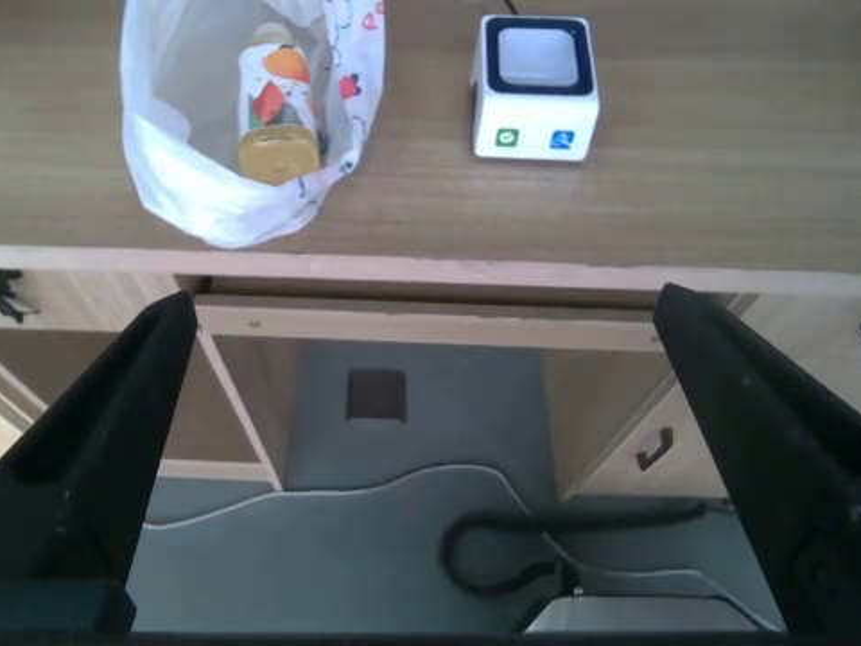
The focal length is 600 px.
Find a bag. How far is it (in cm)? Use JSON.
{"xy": [182, 162], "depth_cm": 38.7}
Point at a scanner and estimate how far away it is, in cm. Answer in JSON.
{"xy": [533, 88], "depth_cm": 47.3}
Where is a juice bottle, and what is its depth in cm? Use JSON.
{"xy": [278, 108], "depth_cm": 45.3}
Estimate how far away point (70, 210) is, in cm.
48.6
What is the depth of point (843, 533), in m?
0.08
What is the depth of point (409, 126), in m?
0.54
